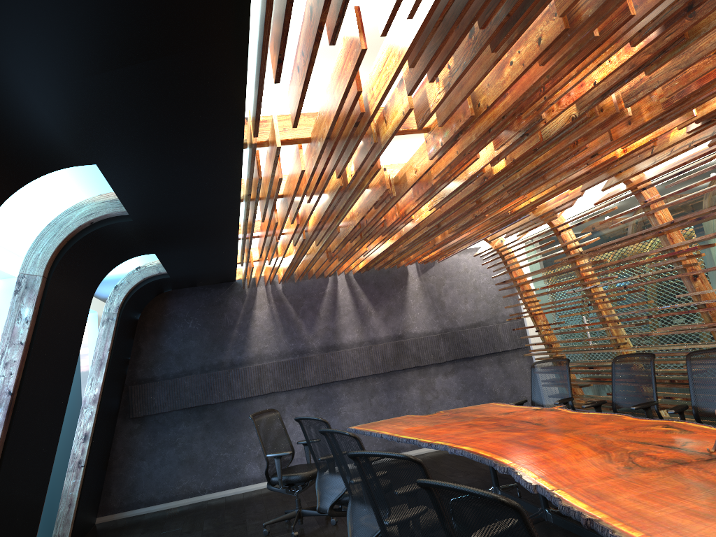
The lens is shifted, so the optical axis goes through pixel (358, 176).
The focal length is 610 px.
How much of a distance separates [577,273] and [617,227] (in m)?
1.27

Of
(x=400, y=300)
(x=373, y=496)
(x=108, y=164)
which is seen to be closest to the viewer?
(x=373, y=496)

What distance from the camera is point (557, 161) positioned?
4991 mm

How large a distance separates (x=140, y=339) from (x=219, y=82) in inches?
295

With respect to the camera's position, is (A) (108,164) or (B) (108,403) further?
(B) (108,403)

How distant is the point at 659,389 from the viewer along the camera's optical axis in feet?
25.6

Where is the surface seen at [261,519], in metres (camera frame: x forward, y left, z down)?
(7.23, 1.13, 4.04)

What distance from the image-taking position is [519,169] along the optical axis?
5.04m

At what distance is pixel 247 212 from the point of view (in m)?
4.96

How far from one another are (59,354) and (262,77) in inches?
159

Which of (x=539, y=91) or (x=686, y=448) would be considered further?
(x=686, y=448)

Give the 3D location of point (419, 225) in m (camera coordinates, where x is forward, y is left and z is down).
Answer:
(7.00, -0.71, 0.56)

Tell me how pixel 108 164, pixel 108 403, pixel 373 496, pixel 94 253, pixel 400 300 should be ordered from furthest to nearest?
pixel 400 300 > pixel 108 403 > pixel 94 253 > pixel 108 164 > pixel 373 496

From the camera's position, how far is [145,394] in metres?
9.07

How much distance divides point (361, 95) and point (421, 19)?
0.89m

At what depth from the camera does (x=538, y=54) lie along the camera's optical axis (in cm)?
292

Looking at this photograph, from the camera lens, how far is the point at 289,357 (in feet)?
31.6

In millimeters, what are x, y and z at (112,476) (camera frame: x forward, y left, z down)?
(8696, 3485, 4254)

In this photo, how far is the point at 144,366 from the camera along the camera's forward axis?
920cm

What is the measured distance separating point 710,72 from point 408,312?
23.9 ft

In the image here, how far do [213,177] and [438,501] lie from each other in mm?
2685

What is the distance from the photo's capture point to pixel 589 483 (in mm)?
3368

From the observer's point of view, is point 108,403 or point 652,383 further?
point 108,403
